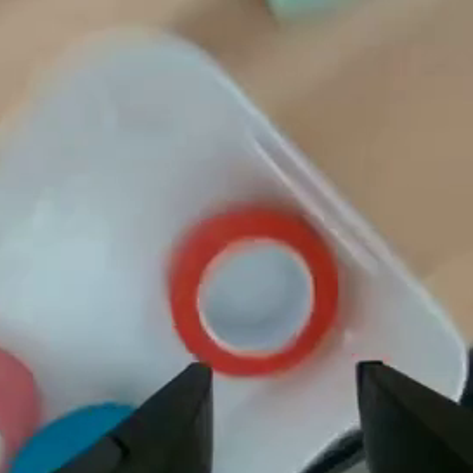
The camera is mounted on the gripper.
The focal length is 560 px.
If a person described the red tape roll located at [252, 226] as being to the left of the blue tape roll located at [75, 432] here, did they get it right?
no

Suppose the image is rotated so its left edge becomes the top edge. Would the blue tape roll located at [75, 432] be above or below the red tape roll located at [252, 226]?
above

